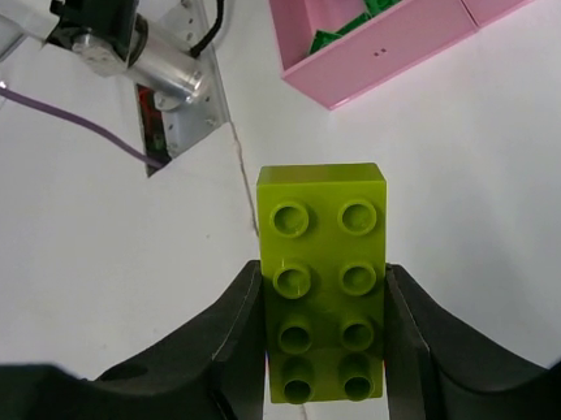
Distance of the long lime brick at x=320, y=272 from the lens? 13.0 centimeters
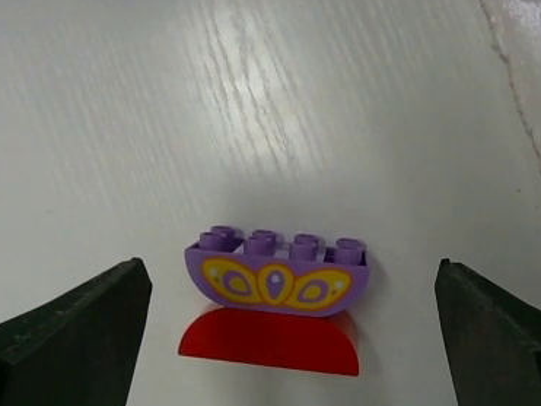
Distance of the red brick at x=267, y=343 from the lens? 20.5 centimeters
